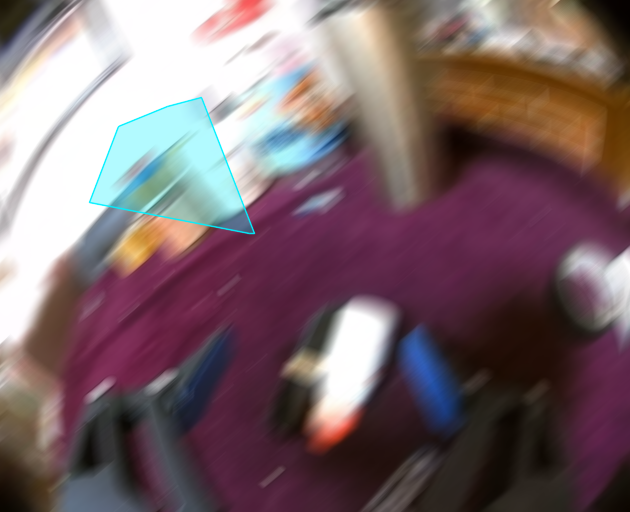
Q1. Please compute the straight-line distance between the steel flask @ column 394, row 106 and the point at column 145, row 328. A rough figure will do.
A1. 31 centimeters

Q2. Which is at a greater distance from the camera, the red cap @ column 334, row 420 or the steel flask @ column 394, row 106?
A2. the steel flask

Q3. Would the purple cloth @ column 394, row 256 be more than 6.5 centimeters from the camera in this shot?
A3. yes

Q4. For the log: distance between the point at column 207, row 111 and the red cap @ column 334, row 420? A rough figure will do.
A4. 41 centimeters

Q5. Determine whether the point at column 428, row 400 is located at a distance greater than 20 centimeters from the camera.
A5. no

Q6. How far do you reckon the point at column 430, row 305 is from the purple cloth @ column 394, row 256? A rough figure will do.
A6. 4 centimeters

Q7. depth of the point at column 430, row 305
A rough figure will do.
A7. 13 centimeters

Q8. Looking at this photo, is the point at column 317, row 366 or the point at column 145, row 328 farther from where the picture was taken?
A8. the point at column 145, row 328

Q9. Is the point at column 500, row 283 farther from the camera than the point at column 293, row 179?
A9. no

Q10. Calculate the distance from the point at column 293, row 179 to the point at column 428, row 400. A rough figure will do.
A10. 26 centimeters

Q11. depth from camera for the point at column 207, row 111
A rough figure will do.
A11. 29 centimeters

